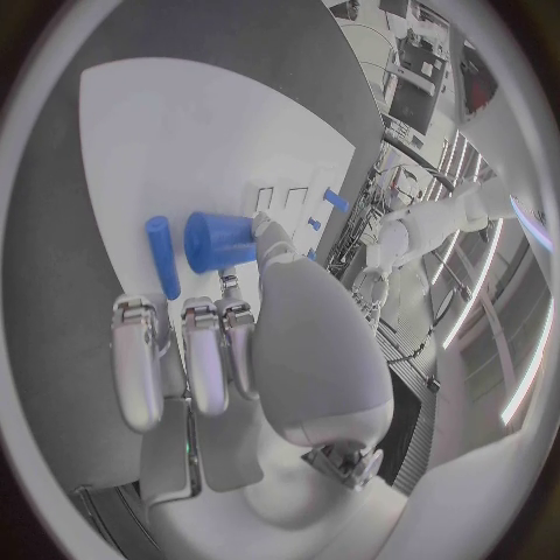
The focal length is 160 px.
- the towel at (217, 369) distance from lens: No towel in this image.
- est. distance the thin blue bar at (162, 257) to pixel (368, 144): 49.9 centimeters.
